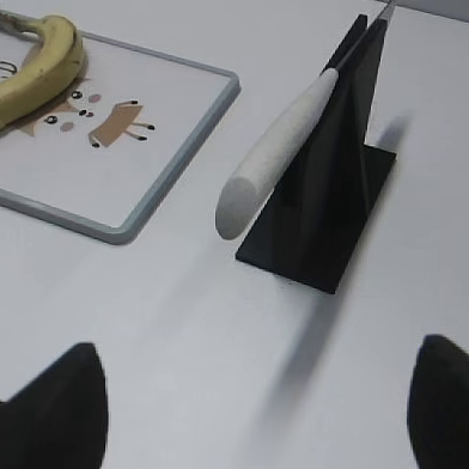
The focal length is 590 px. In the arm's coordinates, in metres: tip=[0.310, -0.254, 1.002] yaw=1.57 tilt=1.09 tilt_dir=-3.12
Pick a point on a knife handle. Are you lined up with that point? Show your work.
Knife handle: at (270, 148)
Spot straight below the gripper: below the image
Gap right in the image: about 0.004 m
Gap up in the image: about 0.170 m
Image right, in the arm's axes = (cos(yaw), sin(yaw)) = (cos(1.57), sin(1.57)) = (0.001, 1.000)
Image up, in the arm's axes = (-sin(yaw), cos(yaw)) = (-1.000, 0.001)
Move = gap right * image right + gap up * image up = 0.004 * (0.001, 1.000) + 0.170 * (-1.000, 0.001) = (-0.170, 0.004) m
Target = tip + move = (0.310, -0.254) + (-0.170, 0.004) = (0.140, -0.250) m
Length of the move = sqrt((-0.170)^2 + 0.004^2) = 0.170 m
Lined up (within 0.02 m)? 0.170 >= 0.02, so no
